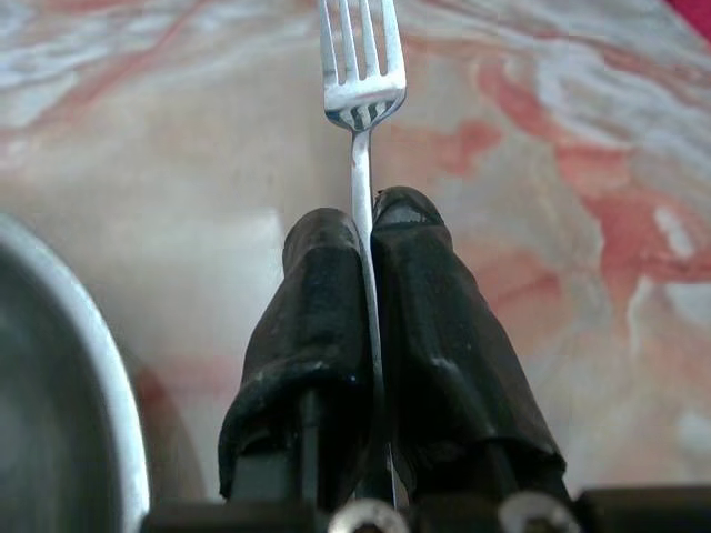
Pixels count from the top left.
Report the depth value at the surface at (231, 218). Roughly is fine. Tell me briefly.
145 mm from the camera.
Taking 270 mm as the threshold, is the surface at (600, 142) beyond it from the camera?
no
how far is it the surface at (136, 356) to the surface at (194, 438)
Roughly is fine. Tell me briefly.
Estimated: 27 mm.
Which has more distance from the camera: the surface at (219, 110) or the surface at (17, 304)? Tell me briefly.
The surface at (219, 110) is further away.
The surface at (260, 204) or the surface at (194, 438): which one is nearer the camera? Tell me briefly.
the surface at (194, 438)
